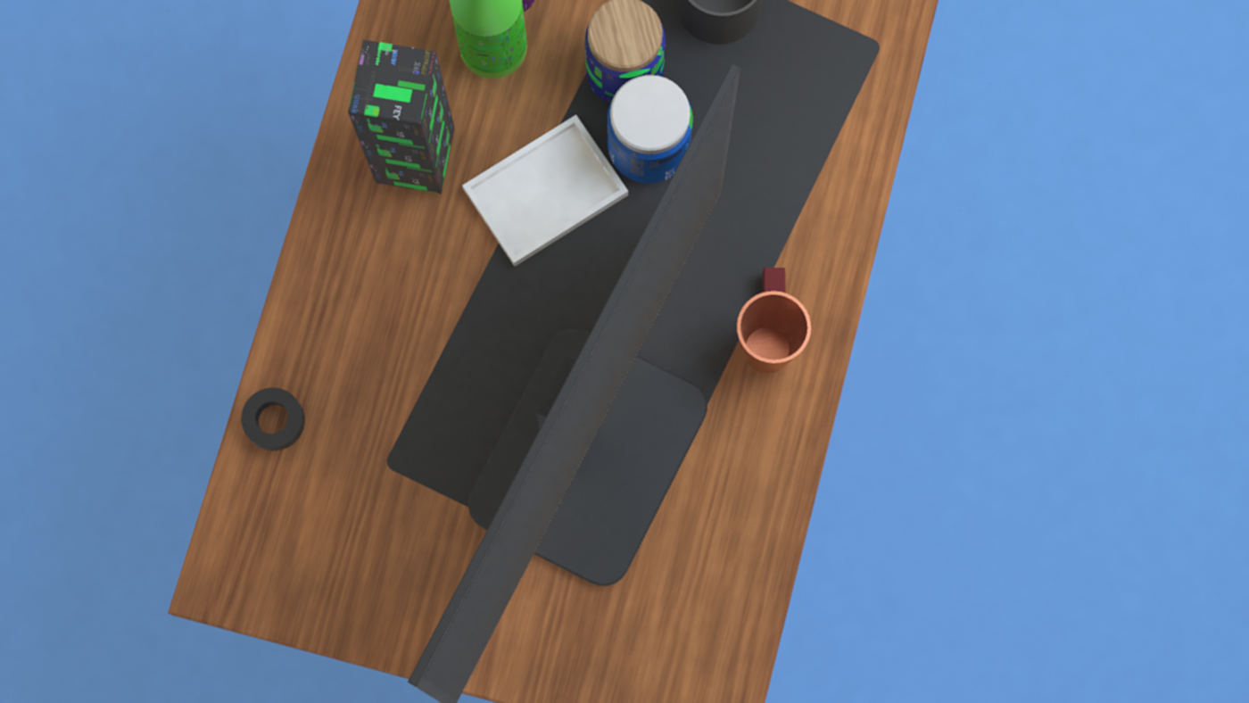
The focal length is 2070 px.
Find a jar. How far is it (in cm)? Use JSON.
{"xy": [649, 128], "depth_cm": 199.1}
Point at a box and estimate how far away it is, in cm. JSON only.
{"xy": [402, 116], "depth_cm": 187.4}
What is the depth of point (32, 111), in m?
2.896
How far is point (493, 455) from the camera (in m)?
2.015
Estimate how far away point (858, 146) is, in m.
2.095
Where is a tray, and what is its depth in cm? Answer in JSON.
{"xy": [545, 190], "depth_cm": 208.1}
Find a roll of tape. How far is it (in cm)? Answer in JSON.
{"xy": [260, 406], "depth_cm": 201.6}
